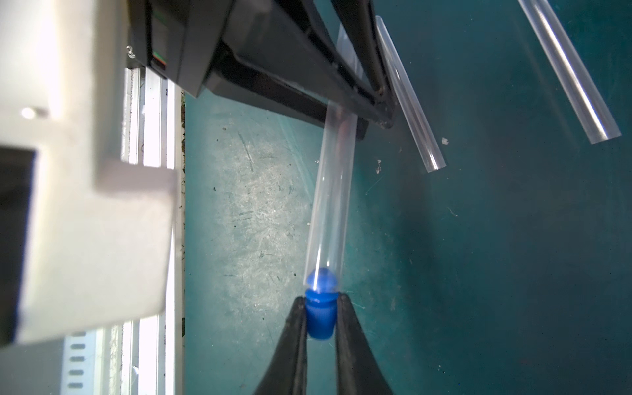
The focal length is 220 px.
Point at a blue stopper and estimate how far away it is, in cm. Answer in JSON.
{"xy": [319, 299], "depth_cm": 8.6}
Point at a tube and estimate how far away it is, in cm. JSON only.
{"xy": [409, 102], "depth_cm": 20.9}
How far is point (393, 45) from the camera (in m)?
0.22
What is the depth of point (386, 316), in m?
0.19
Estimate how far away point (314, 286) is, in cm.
8.9
